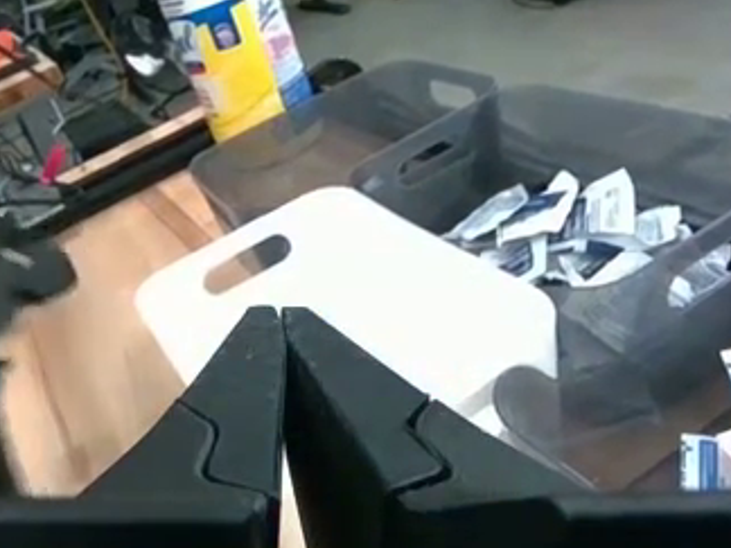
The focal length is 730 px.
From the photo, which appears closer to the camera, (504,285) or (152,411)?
(504,285)

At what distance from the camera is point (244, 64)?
64.1cm

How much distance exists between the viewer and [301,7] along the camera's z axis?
15.225 ft

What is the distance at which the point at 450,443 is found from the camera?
0.230ft

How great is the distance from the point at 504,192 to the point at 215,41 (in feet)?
0.967

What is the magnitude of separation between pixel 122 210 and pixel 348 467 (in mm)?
693

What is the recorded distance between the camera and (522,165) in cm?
49.5

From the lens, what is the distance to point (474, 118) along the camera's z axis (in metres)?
0.485

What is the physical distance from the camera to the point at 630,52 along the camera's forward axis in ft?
9.310

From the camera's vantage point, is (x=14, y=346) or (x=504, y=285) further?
(x=14, y=346)

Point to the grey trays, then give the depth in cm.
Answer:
[644,177], 41.5 cm

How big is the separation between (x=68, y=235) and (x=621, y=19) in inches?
115.90

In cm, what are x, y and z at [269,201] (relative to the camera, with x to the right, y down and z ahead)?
(-7.6, -5.7, 57.7)

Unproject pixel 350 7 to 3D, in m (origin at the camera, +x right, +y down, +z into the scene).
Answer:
(-0.093, -1.677, 4.598)

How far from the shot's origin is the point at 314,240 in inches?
17.16

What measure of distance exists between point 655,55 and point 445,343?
2.763 meters

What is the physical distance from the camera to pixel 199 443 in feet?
0.216

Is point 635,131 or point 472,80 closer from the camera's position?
point 635,131
